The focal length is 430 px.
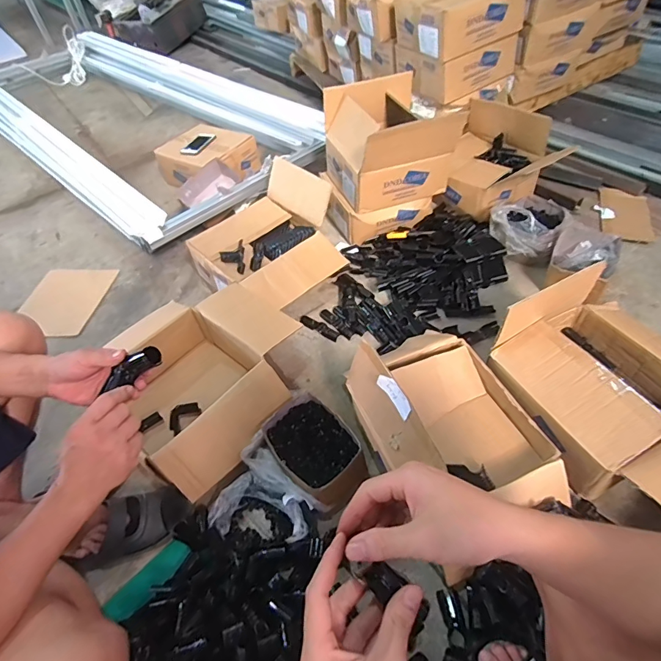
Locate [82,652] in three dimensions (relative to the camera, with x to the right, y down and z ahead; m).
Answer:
(-0.273, 0.356, 0.471)

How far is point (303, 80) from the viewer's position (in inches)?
86.13

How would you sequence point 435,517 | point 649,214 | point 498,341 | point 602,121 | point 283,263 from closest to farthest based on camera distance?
point 435,517 → point 498,341 → point 283,263 → point 649,214 → point 602,121

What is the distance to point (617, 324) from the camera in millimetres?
937

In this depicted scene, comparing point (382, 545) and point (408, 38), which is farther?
point (408, 38)

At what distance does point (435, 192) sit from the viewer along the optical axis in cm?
136.1

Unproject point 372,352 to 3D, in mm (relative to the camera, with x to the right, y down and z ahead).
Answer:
(79, 41, 804)

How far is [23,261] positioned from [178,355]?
2.789 ft

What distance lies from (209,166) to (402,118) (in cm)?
66.2

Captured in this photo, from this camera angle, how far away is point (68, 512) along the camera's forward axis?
520 millimetres

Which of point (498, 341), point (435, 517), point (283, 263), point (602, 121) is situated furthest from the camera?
point (602, 121)

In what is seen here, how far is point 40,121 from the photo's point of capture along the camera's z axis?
5.823 ft

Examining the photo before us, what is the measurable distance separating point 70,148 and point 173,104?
0.823 metres

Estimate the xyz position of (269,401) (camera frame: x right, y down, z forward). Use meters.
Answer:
(-0.136, 0.160, 0.958)

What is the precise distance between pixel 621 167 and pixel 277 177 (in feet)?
3.822

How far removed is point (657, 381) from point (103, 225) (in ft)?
5.674

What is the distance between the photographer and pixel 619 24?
1566 mm

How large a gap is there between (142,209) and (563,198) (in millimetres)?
1357

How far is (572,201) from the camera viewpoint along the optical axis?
1409mm

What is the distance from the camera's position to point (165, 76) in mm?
2220

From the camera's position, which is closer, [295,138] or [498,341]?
[498,341]

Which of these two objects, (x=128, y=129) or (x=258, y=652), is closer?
(x=258, y=652)

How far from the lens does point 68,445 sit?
534mm
